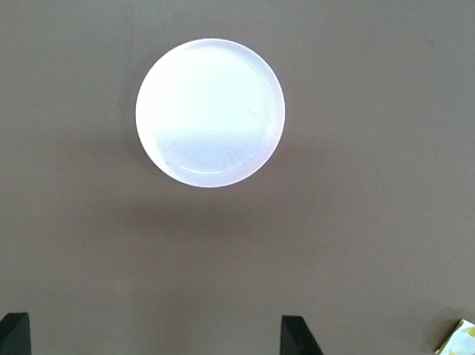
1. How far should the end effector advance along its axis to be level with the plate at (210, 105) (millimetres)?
391mm.
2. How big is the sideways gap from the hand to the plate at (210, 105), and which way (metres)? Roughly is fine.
Right by 0.04m.
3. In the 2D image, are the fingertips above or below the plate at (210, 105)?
Below.
